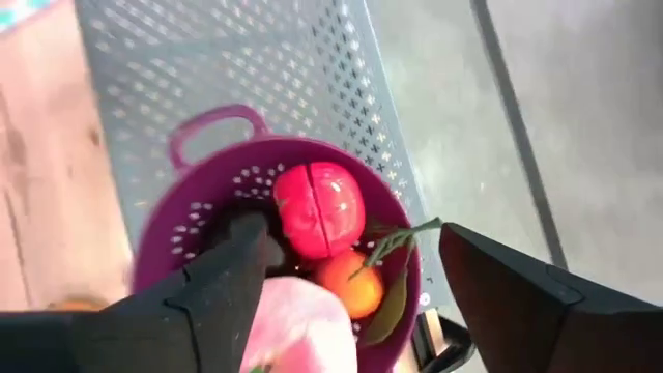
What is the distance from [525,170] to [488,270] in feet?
5.495

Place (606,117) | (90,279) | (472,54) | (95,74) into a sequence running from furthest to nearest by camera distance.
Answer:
(606,117)
(472,54)
(90,279)
(95,74)

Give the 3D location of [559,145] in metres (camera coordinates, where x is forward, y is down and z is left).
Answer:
(1.601, -0.186, -1.102)

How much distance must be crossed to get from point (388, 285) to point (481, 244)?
116 mm

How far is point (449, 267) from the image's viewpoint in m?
0.101

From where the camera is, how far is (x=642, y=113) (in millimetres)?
1770

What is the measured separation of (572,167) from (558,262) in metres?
0.464

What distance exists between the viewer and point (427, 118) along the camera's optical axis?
141.4 centimetres

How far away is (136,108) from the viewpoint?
0.232 metres

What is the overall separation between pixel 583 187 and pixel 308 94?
1.825m

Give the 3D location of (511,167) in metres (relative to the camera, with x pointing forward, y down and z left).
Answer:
(1.500, -0.077, -0.811)

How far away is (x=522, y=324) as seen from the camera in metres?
0.070

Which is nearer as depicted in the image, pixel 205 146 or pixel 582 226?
pixel 205 146

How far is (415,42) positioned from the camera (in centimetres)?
145.3

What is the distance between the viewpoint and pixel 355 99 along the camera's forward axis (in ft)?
0.901

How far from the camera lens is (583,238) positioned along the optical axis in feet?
5.125

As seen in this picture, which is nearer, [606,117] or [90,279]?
[90,279]

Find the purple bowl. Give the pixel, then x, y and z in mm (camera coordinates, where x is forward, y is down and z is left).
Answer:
[186, 224], at (180, 21, 76)
